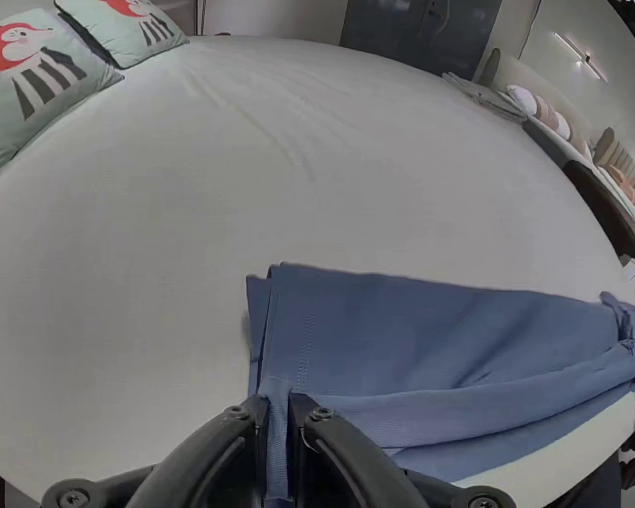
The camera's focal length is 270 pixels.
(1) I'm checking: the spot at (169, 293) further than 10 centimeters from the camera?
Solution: Yes.
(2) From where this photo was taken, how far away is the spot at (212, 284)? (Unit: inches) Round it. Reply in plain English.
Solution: The spot at (212, 284) lies at roughly 7 inches from the camera.
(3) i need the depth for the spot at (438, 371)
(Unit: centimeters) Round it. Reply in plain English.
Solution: The spot at (438, 371) appears at a camera distance of 16 centimeters.
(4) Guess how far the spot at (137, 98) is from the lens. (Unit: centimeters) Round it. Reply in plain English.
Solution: From the lens, the spot at (137, 98) is about 38 centimeters away.
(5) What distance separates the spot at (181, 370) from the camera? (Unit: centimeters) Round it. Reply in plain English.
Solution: From where the picture was taken, the spot at (181, 370) is about 14 centimeters away.
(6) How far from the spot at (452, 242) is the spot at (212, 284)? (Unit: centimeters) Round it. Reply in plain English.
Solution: The distance of the spot at (212, 284) from the spot at (452, 242) is about 24 centimeters.
